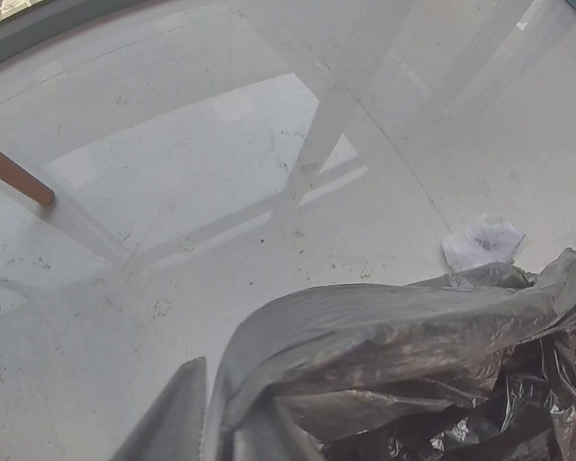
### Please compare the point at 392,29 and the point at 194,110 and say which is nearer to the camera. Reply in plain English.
The point at 194,110 is closer.

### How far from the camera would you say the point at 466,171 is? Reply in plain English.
I'd say 0.548 m.

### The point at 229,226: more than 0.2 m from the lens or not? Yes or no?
yes

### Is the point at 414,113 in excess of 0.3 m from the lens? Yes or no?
yes

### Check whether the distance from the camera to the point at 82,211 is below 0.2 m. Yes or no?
no

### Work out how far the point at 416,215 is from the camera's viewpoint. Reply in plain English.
The camera is 0.485 m from the point at 416,215.

